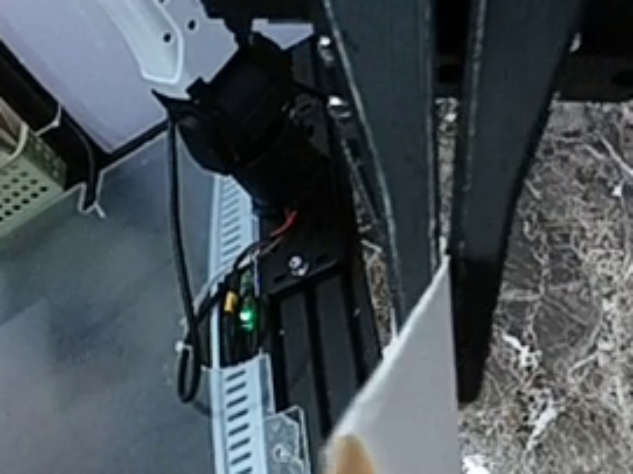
**Question:** Which is nearer in depth, the point at <143, 398> or the point at <557, 351>?
**Answer:** the point at <557, 351>

**Question:** With the point at <293, 267> as zero, what's the depth of the point at <8, 269>? No need to be exact.
**Answer:** 27 cm

**Question:** Is the point at <592, 213> nearer than 97 cm to the camera or not? (Y/N)
**Answer:** Y

**Question:** Is the point at <145, 169> nearer the camera than the point at <157, 437>, or is it the reverse?
**Answer:** the point at <157, 437>

**Question:** How far is the point at <592, 213> from the point at <145, 169>? No need to be exact.
**Answer:** 48 cm

**Question:** how far the point at <143, 398> from the point at <8, 269>
No need to be exact.
**Answer:** 33 cm

